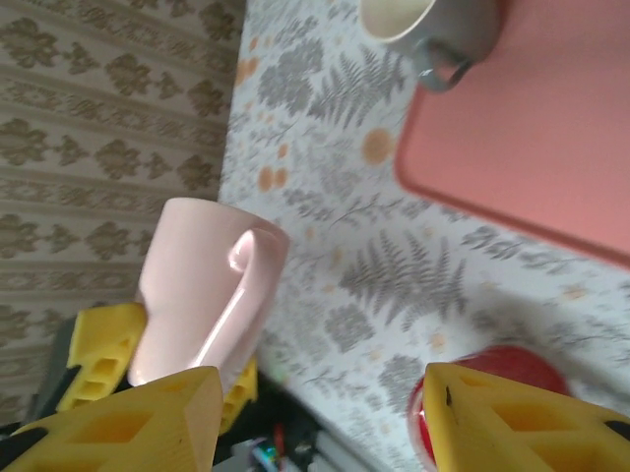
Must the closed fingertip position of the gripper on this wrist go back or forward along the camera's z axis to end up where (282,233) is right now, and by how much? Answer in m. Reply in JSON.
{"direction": "forward", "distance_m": 0.119}

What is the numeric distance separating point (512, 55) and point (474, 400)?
323 mm

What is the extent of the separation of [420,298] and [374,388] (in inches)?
4.45

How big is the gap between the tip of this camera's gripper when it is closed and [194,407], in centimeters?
3.1

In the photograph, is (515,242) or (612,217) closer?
(612,217)

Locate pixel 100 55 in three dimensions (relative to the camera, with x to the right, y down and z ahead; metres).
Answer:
(-0.345, -0.286, 0.603)

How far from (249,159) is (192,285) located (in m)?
0.453

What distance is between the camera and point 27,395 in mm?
621

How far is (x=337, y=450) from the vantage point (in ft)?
1.429

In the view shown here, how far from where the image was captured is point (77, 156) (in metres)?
0.608

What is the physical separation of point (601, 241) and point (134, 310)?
0.296m

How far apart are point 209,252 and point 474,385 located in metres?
0.150

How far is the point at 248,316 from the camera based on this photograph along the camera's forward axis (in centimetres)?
18.0

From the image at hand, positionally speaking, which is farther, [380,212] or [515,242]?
[380,212]

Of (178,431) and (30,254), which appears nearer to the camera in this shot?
(178,431)

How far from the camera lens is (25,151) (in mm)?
565

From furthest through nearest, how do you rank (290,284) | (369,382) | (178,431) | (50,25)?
(50,25) > (290,284) > (369,382) > (178,431)

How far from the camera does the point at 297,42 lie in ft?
1.768

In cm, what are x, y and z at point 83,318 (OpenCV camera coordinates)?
(-12.3, 4.3, 19.9)

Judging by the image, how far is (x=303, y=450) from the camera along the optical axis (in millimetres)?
466

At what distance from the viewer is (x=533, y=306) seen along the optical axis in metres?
0.290

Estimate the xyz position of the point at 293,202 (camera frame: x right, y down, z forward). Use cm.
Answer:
(-3.3, -4.6, 52.3)

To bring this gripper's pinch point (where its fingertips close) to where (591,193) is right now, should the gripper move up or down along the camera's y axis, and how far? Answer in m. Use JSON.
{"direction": "up", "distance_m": 0.065}

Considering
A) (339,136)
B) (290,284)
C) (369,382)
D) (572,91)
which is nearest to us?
(572,91)

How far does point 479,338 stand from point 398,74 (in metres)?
0.273

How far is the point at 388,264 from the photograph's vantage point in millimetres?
396

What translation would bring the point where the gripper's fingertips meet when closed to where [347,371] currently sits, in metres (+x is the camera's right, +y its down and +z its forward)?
(0.032, 0.116, 0.336)
